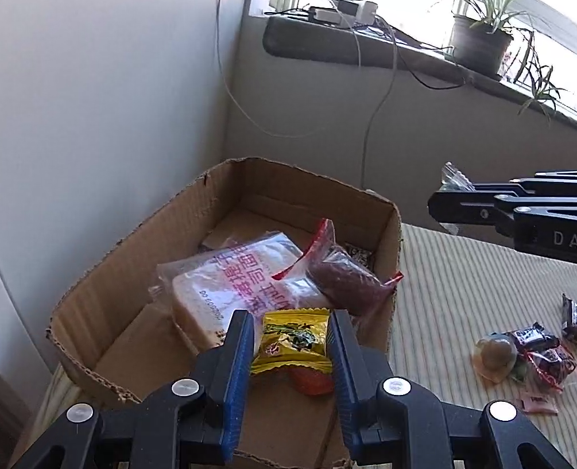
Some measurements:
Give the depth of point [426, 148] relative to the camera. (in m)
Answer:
0.692 meters.
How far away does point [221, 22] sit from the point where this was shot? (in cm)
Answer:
Somewhere near 46.0 centimeters.
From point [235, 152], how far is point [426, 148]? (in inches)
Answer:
They're about 16.2 inches apart.
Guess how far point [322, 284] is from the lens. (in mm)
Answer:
I'd estimate 223 millimeters.
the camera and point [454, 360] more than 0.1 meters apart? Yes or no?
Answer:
Yes.
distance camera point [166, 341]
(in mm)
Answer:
The depth is 223 millimeters.
